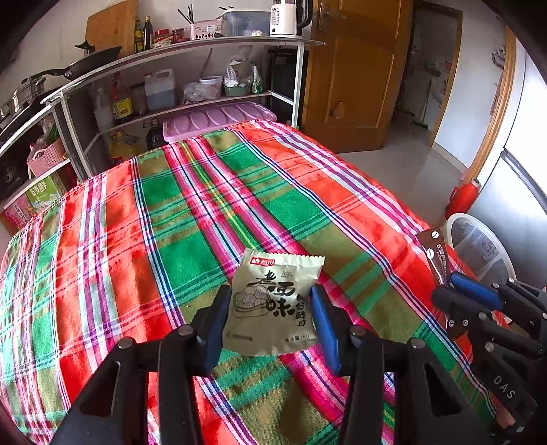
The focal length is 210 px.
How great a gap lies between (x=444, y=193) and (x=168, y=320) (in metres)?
1.824

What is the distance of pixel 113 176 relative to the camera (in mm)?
220

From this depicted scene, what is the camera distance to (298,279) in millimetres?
125

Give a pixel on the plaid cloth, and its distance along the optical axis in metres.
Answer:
[191, 192], 0.212 metres

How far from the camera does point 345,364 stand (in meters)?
0.063

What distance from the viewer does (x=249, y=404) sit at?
9.6 cm

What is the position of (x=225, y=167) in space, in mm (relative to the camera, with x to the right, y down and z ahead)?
(-55, -83, 242)

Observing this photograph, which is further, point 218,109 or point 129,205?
point 218,109

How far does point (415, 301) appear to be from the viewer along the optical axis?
0.140m

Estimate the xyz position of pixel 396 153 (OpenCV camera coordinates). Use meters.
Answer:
(1.074, -0.698, 1.469)

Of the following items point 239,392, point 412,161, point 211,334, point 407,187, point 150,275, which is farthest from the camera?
point 412,161

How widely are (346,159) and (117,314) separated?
1429 millimetres

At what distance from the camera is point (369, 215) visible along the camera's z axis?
199 mm

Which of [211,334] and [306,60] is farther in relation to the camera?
[306,60]

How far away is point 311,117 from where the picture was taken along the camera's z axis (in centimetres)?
103.8

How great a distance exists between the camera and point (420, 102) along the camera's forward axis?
2.195m

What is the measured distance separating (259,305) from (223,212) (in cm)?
11.0

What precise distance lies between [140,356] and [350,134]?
148.6cm
